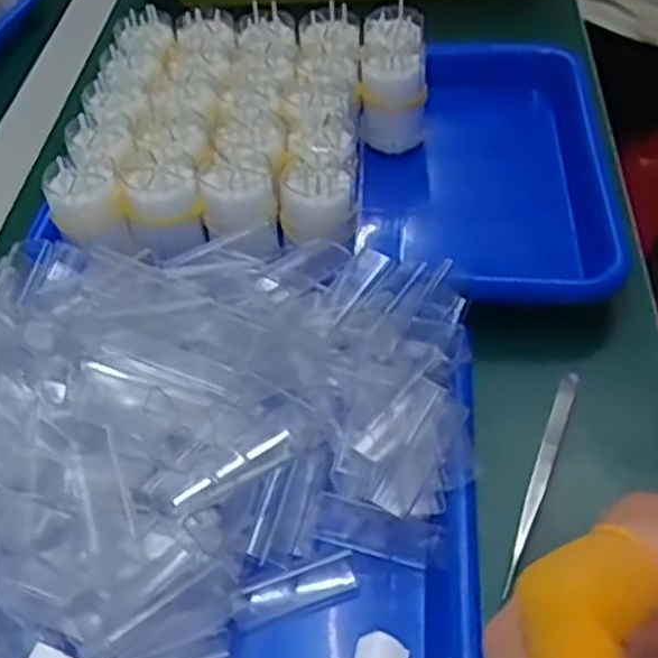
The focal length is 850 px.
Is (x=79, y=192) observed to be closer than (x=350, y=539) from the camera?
No

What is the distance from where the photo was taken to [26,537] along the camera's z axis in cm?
34.2

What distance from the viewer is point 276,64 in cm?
55.9

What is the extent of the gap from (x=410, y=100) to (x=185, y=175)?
173mm

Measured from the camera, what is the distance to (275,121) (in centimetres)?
50.9

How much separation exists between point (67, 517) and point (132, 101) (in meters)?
0.285

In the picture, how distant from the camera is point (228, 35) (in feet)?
1.944

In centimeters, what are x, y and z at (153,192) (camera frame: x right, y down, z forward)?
(-9.5, -7.4, 46.2)

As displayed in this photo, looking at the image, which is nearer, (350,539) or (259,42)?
(350,539)

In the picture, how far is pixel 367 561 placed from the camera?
368 millimetres

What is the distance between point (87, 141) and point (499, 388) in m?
0.270

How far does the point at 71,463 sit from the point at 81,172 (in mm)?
189

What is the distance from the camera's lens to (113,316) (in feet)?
1.237

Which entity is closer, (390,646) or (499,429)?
(390,646)

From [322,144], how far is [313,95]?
0.052 metres

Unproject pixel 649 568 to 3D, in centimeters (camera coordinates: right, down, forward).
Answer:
(6.5, 4.8, 17.1)

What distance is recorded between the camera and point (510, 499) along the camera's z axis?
416 mm

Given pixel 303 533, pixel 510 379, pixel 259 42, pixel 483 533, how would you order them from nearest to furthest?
1. pixel 303 533
2. pixel 483 533
3. pixel 510 379
4. pixel 259 42

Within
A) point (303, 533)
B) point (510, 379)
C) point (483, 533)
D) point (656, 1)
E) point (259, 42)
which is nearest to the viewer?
point (303, 533)

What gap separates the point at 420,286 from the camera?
430mm

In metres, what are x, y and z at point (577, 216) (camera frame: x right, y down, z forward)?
(0.151, -0.068, 0.520)

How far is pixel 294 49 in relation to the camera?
57.7 centimetres

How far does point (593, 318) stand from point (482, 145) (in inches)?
7.77
